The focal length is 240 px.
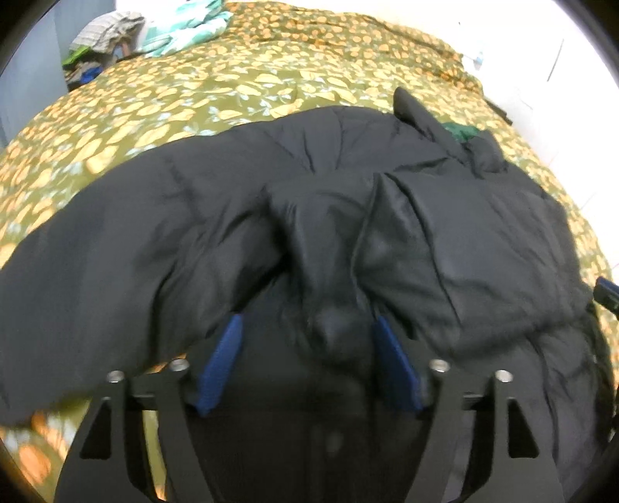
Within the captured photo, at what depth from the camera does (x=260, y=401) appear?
9.0 cm

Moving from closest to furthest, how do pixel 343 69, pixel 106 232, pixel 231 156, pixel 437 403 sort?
1. pixel 437 403
2. pixel 106 232
3. pixel 231 156
4. pixel 343 69

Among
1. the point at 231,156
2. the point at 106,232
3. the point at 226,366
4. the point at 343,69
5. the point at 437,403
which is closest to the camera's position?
the point at 437,403

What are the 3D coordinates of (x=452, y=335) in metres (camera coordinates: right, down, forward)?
(0.069, 0.038, 0.095)

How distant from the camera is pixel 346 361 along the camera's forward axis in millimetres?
101

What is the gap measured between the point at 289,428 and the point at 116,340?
0.302 ft

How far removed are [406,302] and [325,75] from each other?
50.3 cm

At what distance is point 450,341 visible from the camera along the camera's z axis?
0.312 ft

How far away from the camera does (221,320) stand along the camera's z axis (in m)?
0.10

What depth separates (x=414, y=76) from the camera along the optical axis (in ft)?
1.96

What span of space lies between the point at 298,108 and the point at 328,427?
12.55 inches

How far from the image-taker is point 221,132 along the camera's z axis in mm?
174

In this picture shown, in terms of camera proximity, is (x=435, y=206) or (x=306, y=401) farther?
(x=435, y=206)

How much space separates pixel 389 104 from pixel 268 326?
16.36 inches

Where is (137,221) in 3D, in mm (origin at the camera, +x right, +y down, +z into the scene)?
(-98, -20, 111)

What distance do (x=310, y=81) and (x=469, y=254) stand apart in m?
0.39

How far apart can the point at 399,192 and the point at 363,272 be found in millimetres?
54

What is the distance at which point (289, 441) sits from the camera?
8.4 centimetres

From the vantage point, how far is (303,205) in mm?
117

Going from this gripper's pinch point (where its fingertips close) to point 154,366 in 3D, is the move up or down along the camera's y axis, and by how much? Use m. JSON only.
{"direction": "down", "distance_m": 0.021}

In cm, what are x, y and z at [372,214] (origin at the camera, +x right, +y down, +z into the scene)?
(3.4, -2.2, 12.0)

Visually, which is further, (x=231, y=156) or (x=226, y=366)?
(x=231, y=156)

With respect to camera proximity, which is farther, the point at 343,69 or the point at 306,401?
the point at 343,69

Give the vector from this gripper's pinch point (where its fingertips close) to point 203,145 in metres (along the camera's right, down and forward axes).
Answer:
(-0.079, -0.119, 0.026)

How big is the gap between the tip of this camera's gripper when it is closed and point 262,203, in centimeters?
7.0

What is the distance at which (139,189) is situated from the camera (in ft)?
0.40

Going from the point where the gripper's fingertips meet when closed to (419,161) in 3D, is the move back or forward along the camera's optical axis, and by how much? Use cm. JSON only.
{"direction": "forward", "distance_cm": 6.9}
